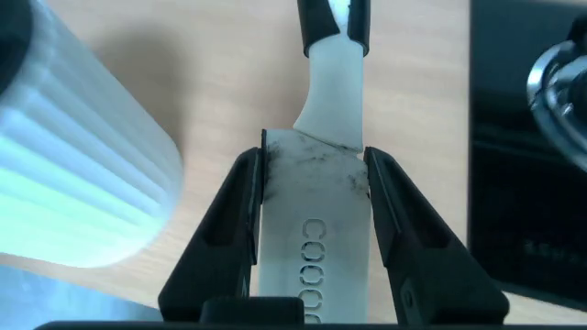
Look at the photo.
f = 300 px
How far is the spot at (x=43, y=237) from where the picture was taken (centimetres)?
20.3

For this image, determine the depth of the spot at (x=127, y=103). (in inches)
9.2

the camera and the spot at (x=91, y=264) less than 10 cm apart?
nope

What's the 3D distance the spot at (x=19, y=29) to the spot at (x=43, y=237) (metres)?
0.132

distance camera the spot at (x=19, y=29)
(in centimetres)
16.6

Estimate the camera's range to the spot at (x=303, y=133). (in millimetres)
129

